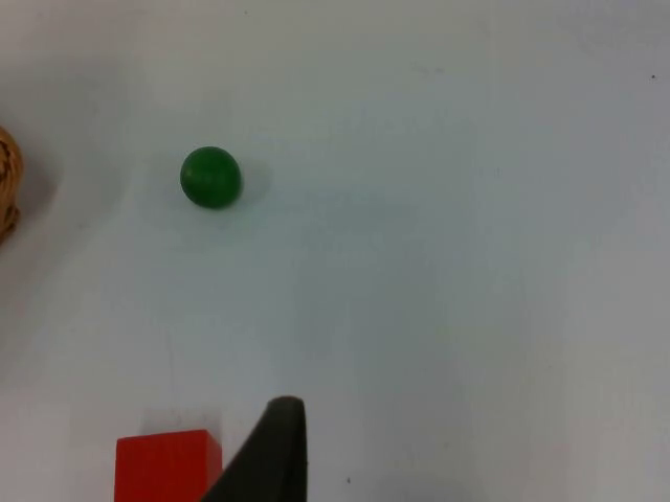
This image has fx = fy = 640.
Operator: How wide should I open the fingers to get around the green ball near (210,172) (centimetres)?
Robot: About 4.3 centimetres, judging by the image.
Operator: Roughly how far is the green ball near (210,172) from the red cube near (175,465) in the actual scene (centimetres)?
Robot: About 20.6 centimetres, straight-line.
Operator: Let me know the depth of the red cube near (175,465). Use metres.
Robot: Looks like 0.343 metres.
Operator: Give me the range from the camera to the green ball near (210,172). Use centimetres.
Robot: About 45.3 centimetres.
